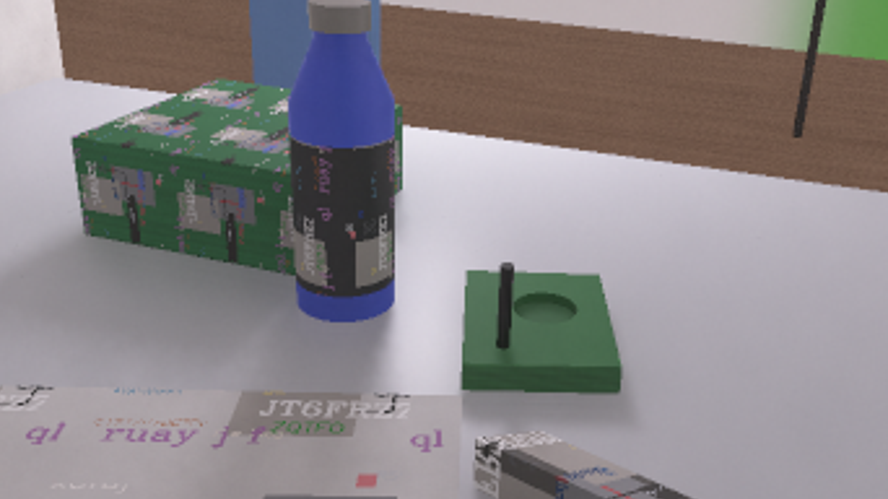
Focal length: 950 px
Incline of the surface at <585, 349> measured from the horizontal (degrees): 0
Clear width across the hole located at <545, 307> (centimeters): 3.4
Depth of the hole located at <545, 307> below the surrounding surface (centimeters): 0.6
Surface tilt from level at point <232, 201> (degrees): 90
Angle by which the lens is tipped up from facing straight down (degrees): 65
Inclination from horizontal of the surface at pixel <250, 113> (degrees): 0
